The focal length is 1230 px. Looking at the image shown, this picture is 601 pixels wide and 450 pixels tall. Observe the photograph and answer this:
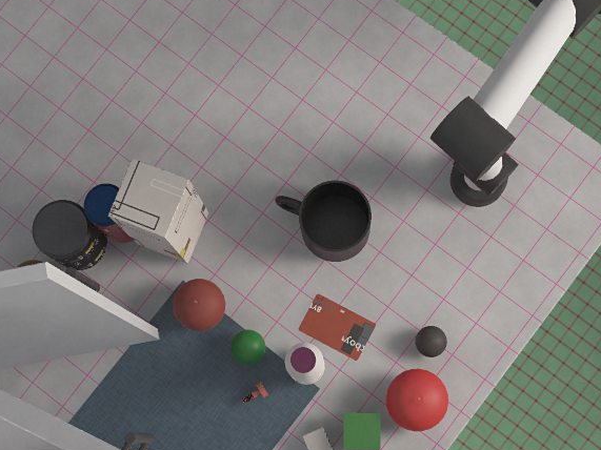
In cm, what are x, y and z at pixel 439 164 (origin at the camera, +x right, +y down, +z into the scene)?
(18.1, -7.9, 160.7)

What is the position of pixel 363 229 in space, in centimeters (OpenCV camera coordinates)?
(8.2, 0.6, 159.2)

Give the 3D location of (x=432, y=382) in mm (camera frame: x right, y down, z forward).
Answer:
(160, 192, 1497)

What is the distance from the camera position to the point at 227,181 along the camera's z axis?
1.61 m

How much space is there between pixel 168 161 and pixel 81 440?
1.245ft

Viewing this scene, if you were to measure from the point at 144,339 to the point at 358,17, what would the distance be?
513mm

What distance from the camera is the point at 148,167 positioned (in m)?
1.41

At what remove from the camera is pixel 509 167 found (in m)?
1.48

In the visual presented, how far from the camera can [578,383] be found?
223.0cm

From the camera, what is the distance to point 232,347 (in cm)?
154.2

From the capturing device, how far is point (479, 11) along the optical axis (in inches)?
92.85

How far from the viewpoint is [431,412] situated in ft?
4.88

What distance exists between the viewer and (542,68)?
1.19 m

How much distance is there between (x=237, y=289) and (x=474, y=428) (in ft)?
2.62

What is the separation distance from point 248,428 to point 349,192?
1.069ft

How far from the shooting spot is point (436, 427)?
154.8 centimetres
